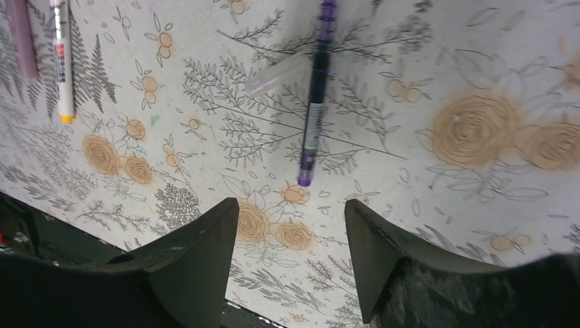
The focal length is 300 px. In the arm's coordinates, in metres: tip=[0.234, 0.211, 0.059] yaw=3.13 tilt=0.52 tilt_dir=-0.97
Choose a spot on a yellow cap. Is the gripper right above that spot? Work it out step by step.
Yellow cap: at (65, 119)
Spot straight below the gripper: (317, 162)
Error right in the picture: about -0.215 m
Error up in the picture: about 0.012 m
Picture right, in the arm's axes = (cos(yaw), sin(yaw)) = (cos(3.13), sin(3.13)) = (-1.000, 0.012)
Picture up, in the arm's axes = (-sin(yaw), cos(yaw)) = (-0.012, -1.000)
Move = error right * picture right + error up * picture up = -0.215 * (-1.000, 0.012) + 0.012 * (-0.012, -1.000) = (0.215, -0.015) m
New position = tip + move = (0.234, 0.211) + (0.215, -0.015) = (0.449, 0.196) m
Length of the move = sqrt(0.215^2 + (-0.015)^2) = 0.216 m
Lined up (within 0.02 m)? 0.216 >= 0.02, so no
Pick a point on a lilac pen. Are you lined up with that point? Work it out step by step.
Lilac pen: at (327, 18)
Spot straight below the gripper: (317, 162)
Error right in the picture: about 0.003 m
Error up in the picture: about 0.084 m
Picture right, in the arm's axes = (cos(yaw), sin(yaw)) = (cos(3.13), sin(3.13)) = (-1.000, 0.012)
Picture up, in the arm's axes = (-sin(yaw), cos(yaw)) = (-0.012, -1.000)
Move = error right * picture right + error up * picture up = 0.003 * (-1.000, 0.012) + 0.084 * (-0.012, -1.000) = (-0.004, -0.084) m
New position = tip + move = (0.234, 0.211) + (-0.004, -0.084) = (0.230, 0.127) m
Length of the move = sqrt((-0.004)^2 + (-0.084)^2) = 0.084 m
Lined up (within 0.02 m)? 0.084 >= 0.02, so no
